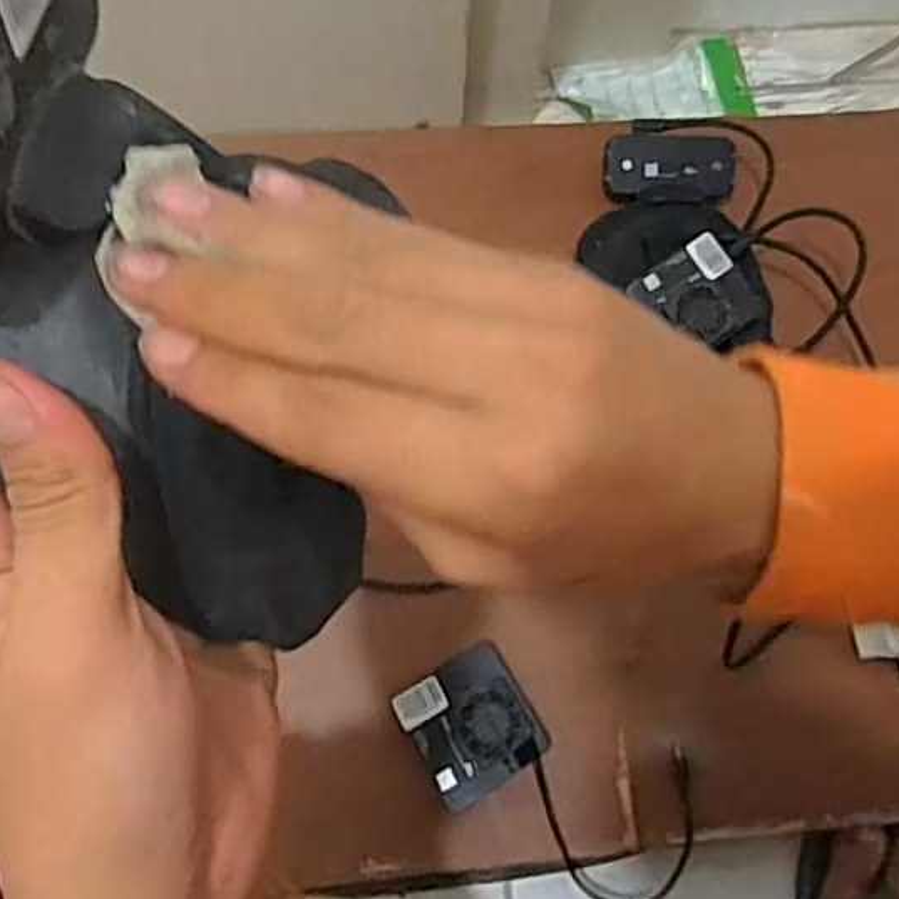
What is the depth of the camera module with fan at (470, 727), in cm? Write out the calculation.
Endpoints: (436, 670), (506, 787)
Real size ≈ 8.4 cm
Size in the image = sqrt((506 - 436)^2 + (787 - 670)^2) = 136 px
Focal length ≈ 940 px
Distance = focal length * real size / size in the image = 940 * 8.4 / 136 = 58.1 cm
